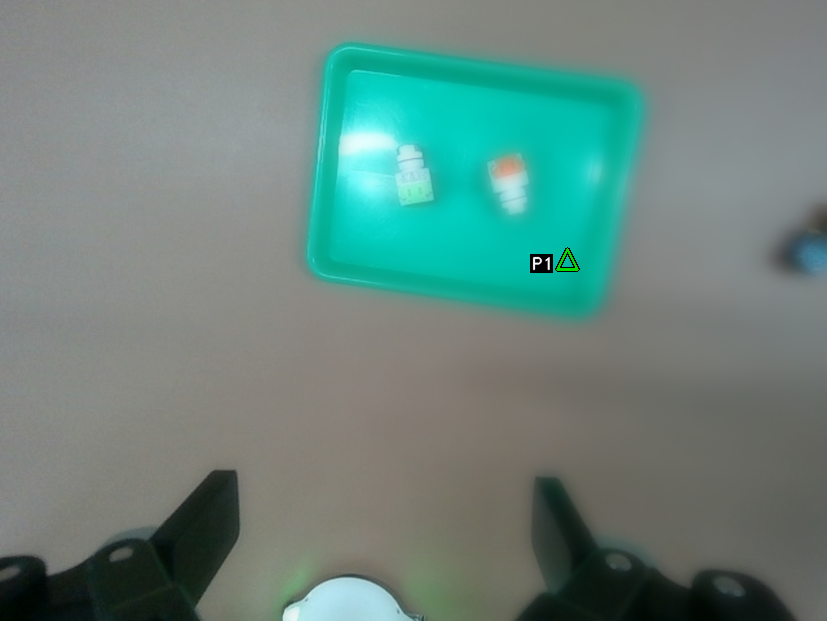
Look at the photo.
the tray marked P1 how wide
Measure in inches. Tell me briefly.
Approximately 13.3 inches.
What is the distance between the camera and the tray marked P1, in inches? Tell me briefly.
22.7 inches from the camera.
